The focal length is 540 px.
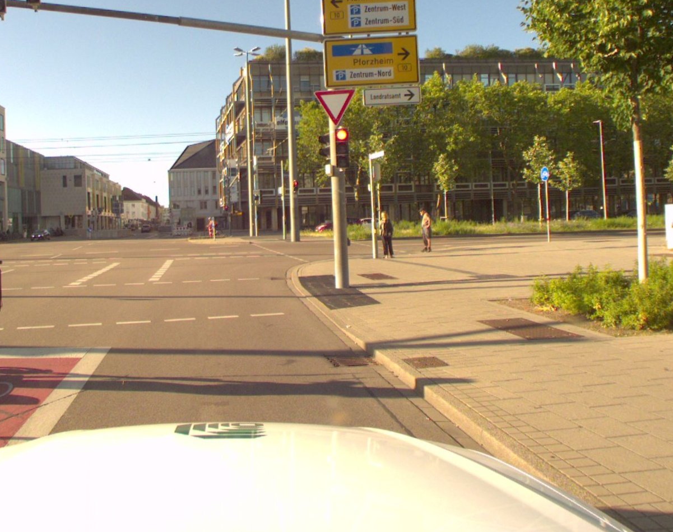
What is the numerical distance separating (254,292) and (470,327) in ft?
15.8

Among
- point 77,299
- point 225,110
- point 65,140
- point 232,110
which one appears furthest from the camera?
point 225,110

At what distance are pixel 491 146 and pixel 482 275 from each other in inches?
2058

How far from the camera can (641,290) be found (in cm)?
743

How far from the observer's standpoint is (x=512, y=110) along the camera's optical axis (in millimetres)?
61458

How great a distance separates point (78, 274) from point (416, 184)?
2353 inches

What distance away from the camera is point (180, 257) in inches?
811

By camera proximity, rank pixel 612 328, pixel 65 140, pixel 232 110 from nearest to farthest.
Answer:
pixel 612 328 < pixel 65 140 < pixel 232 110

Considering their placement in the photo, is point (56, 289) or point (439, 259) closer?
point (56, 289)

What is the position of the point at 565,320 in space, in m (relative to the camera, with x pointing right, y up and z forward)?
(2.76, -0.65, 7.87)

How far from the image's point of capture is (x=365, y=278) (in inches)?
521

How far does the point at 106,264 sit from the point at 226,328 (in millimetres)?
12006

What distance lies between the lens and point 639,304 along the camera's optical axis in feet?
23.6

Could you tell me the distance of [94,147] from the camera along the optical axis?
33.6 m

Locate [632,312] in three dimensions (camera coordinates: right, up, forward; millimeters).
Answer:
(3261, -492, 7300)

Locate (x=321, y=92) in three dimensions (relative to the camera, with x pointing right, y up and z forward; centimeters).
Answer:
(-36, 353, 1126)

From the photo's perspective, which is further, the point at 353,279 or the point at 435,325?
the point at 353,279

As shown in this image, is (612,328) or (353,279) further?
(353,279)

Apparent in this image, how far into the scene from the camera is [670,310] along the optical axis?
24.4ft

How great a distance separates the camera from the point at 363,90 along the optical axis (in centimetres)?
1125

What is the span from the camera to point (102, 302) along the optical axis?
9408 millimetres

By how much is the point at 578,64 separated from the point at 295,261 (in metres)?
11.6

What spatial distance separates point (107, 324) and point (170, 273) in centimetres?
714
